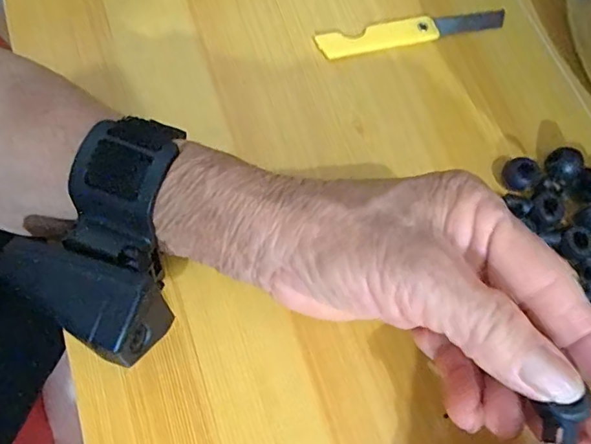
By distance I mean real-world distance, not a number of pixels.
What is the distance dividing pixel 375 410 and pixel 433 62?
19.2cm

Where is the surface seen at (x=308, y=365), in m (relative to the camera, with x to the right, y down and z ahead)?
(0.006, 0.065, 0.215)

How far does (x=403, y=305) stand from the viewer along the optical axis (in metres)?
0.149

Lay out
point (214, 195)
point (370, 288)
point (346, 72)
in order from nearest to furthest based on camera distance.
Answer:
point (370, 288), point (214, 195), point (346, 72)

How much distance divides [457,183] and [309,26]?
153mm

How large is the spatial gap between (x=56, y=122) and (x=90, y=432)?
5.19 inches

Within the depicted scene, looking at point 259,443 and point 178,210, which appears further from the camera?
point 259,443

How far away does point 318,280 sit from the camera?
160mm

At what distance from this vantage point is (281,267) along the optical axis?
170mm

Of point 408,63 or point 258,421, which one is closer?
point 258,421

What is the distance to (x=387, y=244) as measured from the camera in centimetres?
15.2

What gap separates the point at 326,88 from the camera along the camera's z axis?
10.40 inches

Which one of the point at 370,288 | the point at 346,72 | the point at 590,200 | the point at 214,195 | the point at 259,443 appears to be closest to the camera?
the point at 370,288

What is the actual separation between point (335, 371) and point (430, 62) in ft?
0.594

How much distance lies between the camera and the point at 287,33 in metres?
0.273

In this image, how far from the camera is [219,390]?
209 millimetres

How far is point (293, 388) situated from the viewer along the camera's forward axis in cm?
21.1

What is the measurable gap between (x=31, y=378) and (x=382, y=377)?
11.50 inches

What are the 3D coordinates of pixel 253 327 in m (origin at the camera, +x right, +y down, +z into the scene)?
(-0.020, 0.049, 0.220)

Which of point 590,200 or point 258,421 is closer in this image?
point 258,421

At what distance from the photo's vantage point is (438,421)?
209 millimetres

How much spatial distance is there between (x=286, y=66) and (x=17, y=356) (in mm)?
298

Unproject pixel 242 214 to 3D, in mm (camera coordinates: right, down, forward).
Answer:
(-19, -3, 170)
